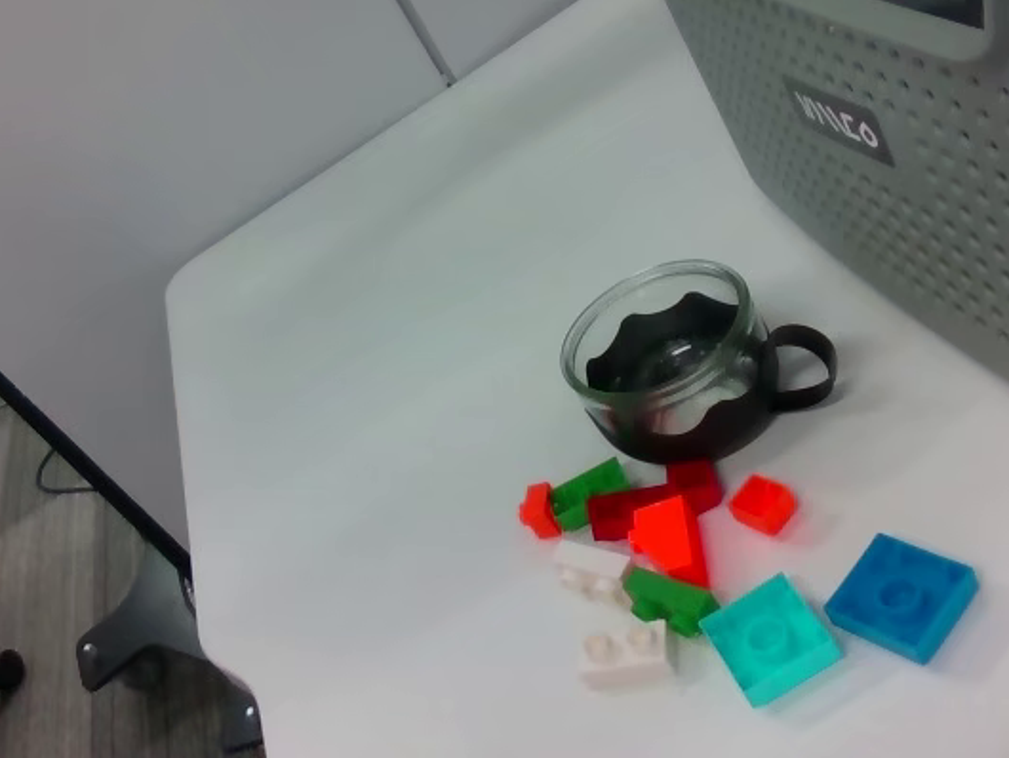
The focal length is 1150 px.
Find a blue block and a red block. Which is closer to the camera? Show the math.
Blue block: at (905, 595), depth ≈ 34.6 cm
Red block: at (762, 505), depth ≈ 39.5 cm
Compare the depths: 34.6 < 39.5
Answer: blue block
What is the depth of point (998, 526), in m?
0.359
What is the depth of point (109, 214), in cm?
81.2
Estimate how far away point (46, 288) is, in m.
0.830
